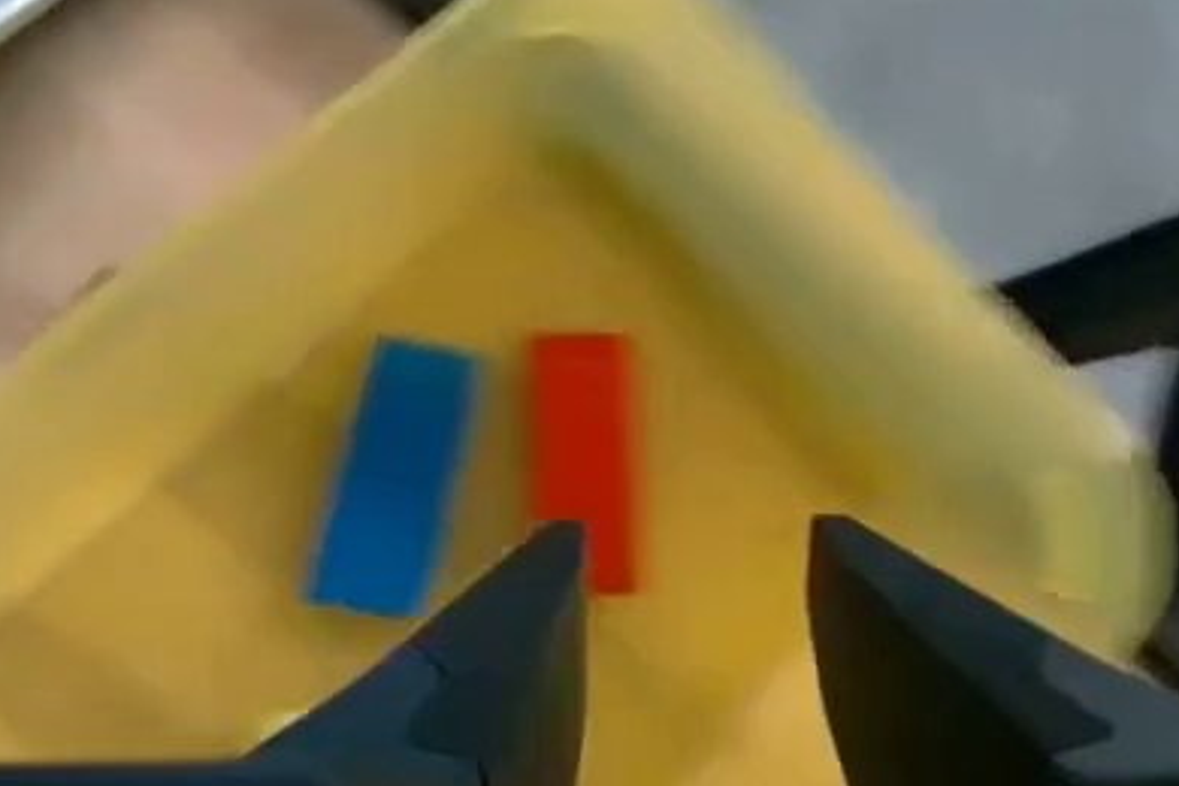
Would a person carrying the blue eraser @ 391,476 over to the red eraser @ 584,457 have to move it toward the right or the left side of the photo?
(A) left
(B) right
B

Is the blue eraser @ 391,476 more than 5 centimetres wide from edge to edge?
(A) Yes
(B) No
B

